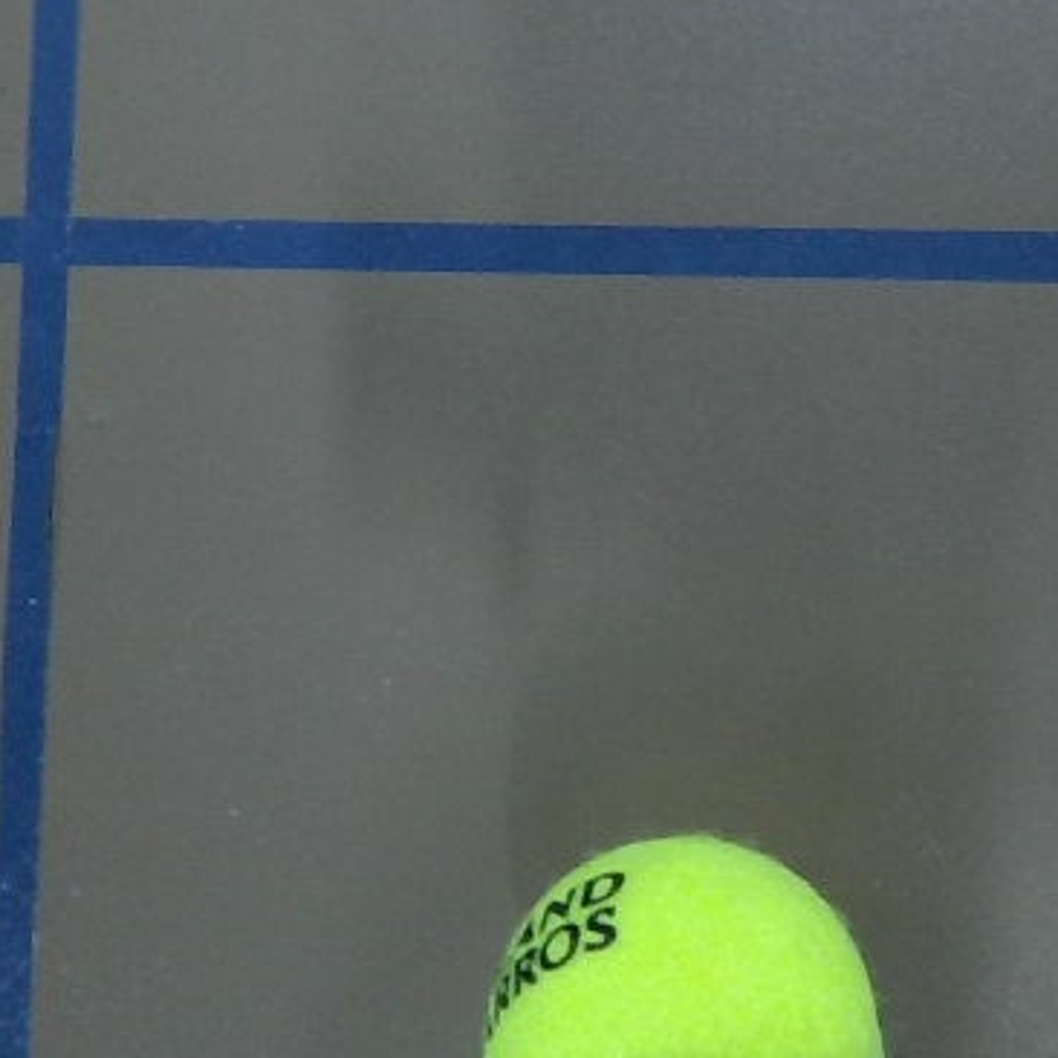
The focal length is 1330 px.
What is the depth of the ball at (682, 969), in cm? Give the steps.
Actual span ≈ 6.3 cm
Edge pixels: (501, 969), (865, 969)
Span in pixels = 865 - 501 = 364 px
Distance from the camera = focal length × actual span / span in pixels = 1330 × 6.3 / 364 = 23.0 cm
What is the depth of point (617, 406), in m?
0.277
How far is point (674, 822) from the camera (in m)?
0.274
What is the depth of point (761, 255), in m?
0.275
